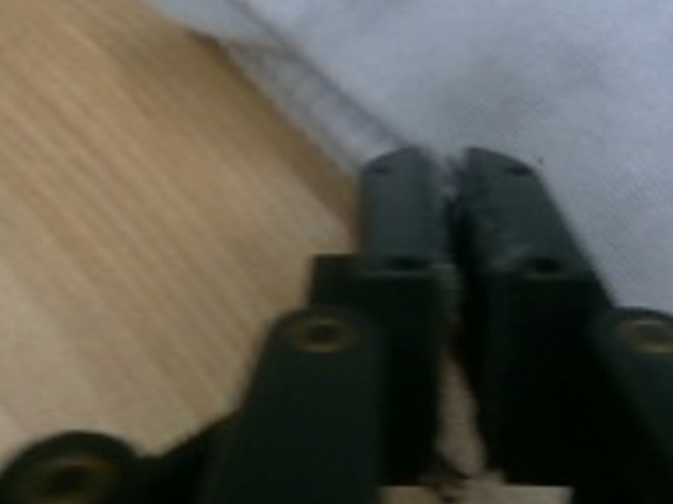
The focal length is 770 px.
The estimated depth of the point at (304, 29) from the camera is 0.102m.
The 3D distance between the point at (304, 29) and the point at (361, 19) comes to 0.009m.
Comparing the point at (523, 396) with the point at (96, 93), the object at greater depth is the point at (96, 93).
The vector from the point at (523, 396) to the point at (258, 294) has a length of 0.047m.
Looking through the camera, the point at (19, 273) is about 0.110m away.
